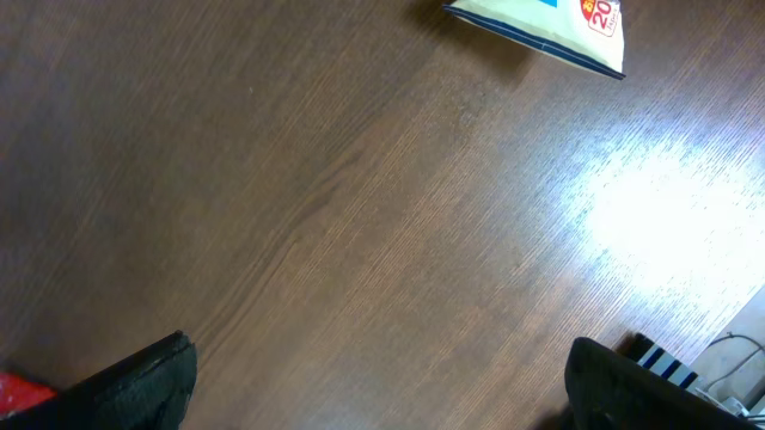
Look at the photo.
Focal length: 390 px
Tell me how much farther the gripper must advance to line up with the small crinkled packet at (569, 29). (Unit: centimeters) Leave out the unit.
23.3
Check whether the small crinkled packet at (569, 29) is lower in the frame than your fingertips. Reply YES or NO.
NO
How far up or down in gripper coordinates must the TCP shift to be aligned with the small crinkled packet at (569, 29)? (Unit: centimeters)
up 7.7
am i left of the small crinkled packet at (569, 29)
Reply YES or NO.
YES
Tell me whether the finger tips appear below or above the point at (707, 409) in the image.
above
